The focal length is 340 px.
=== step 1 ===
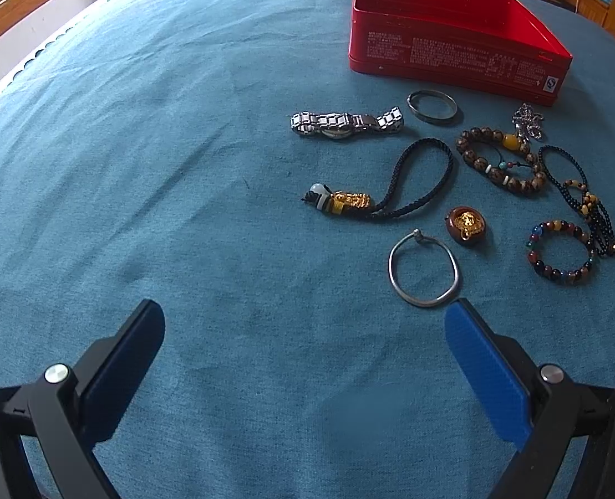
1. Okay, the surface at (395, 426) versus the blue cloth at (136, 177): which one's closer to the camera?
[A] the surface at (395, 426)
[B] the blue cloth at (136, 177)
[A] the surface at (395, 426)
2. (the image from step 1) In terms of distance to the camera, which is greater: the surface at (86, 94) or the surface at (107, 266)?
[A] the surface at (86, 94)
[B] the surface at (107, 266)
[A] the surface at (86, 94)
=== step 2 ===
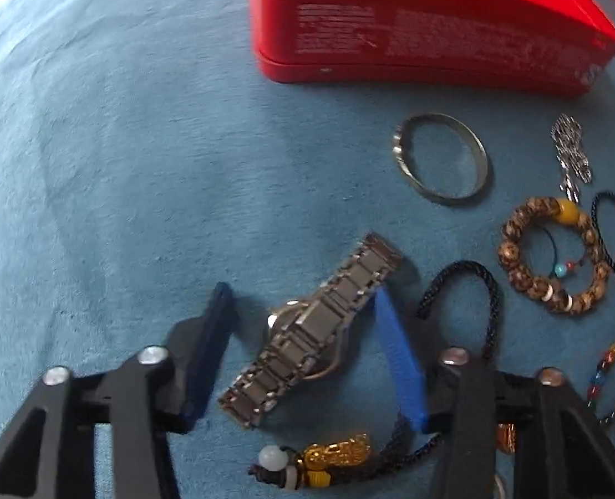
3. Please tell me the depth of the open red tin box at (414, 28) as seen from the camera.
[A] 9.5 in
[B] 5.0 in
[B] 5.0 in
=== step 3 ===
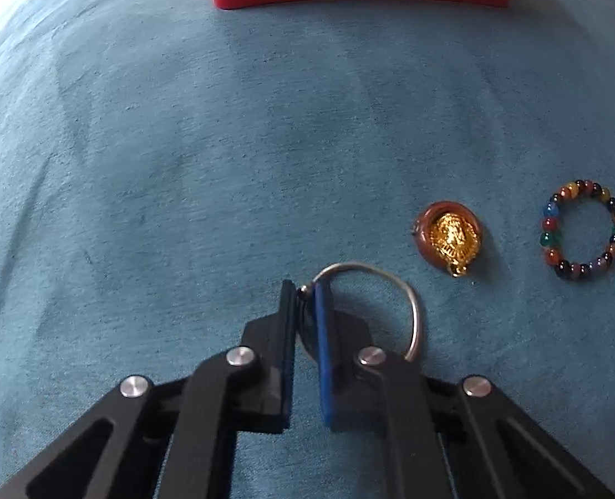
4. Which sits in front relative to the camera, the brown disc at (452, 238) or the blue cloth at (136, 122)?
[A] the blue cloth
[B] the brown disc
[B] the brown disc
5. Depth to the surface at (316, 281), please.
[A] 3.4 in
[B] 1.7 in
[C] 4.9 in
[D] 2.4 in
[C] 4.9 in
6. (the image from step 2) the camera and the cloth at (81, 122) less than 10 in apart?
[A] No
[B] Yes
[B] Yes
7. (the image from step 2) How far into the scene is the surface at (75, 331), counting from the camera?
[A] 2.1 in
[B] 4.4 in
[B] 4.4 in
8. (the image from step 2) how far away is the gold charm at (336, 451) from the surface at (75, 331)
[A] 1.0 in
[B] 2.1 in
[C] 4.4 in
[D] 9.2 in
[C] 4.4 in
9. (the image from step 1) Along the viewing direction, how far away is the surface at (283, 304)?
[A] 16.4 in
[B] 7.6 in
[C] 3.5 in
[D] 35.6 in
[B] 7.6 in
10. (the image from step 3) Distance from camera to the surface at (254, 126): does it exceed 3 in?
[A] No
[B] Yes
[B] Yes
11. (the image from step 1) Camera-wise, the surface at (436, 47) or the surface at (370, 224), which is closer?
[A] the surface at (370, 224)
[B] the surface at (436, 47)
[A] the surface at (370, 224)
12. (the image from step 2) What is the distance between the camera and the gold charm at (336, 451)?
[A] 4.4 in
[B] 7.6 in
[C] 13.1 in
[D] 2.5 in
[A] 4.4 in
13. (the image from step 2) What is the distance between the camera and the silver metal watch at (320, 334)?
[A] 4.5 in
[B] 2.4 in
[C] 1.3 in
[A] 4.5 in
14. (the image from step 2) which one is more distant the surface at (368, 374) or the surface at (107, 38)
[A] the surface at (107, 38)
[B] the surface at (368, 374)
[A] the surface at (107, 38)
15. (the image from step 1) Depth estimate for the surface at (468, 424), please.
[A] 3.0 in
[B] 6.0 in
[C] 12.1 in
[B] 6.0 in
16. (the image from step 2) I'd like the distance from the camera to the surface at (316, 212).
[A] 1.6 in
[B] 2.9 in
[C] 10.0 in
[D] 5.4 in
[D] 5.4 in
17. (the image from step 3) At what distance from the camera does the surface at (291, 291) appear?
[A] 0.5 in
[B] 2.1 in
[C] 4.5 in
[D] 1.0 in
[C] 4.5 in
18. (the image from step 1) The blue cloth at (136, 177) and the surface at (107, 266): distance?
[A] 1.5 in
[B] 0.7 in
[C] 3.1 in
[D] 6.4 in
[C] 3.1 in
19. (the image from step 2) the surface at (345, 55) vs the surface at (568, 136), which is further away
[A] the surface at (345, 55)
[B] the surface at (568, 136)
[B] the surface at (568, 136)
